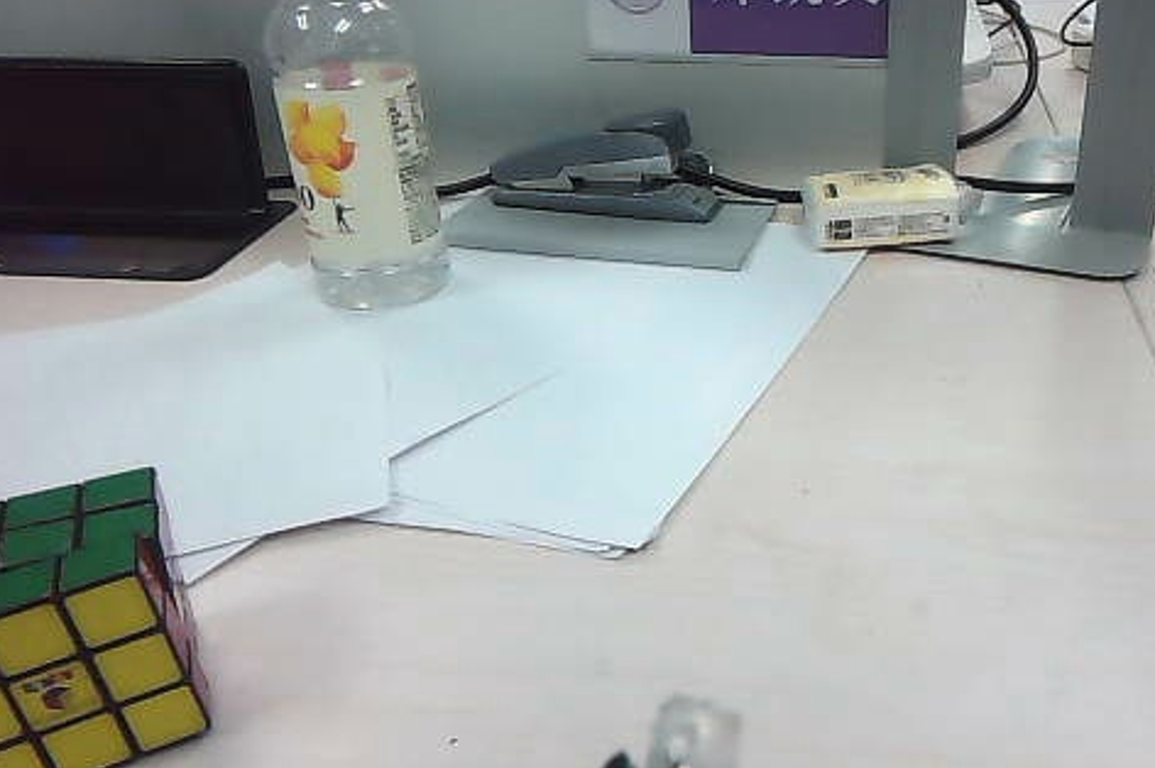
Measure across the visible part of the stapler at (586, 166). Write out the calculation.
Real size ≈ 11.3 cm
Edges: (493, 166), (679, 166)
Size in pixels = 679 - 493 = 186 px
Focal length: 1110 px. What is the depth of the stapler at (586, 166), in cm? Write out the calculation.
Depth = focal length * real size / size in pixels = 1110 * 11.3 / 186 = 67.4 cm
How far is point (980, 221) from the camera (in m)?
0.62
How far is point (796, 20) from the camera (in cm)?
62.3
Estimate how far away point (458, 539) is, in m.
0.38
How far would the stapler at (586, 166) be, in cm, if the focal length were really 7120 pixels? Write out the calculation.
Depth = focal length * real size / size in pixels = 7120 * 11.3 / 186 = 432.6 cm
